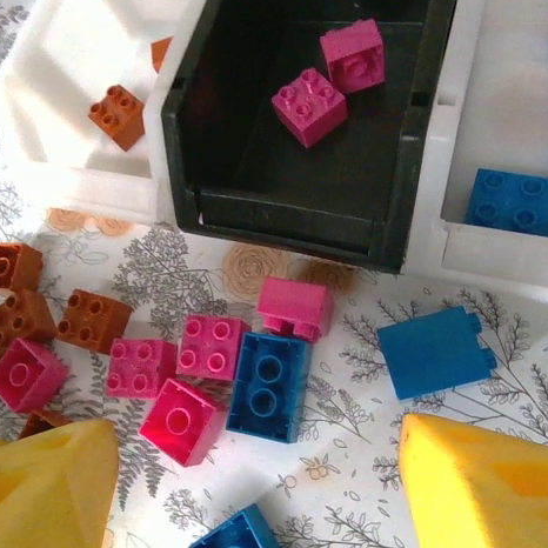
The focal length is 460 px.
### If I'm facing the camera, should I look to my left or right of the pink brick at (180,421) to find the blue brick at (269,386)?
left

### From the camera's view, which side of the pink brick at (180,421) should you push, left or right, to slide it away from the blue brick at (269,386)?
right

